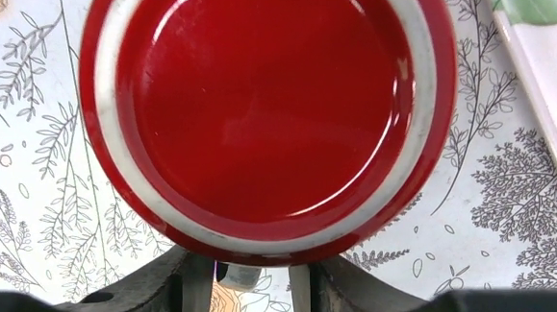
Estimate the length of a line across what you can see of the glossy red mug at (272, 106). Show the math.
Real size ≈ 7.7 cm
Edges: (82, 106), (453, 106)
Size in pixels = 453 - 82 = 371 px
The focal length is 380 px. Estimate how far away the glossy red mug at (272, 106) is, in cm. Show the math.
Depth = focal length * real size / size in pixels = 380 * 7.7 / 371 = 7.9 cm
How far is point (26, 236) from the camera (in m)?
0.192
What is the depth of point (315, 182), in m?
0.084
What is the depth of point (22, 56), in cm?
16.4
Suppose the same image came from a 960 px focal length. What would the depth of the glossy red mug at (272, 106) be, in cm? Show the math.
Depth = focal length * real size / size in pixels = 960 * 7.7 / 371 = 19.9 cm
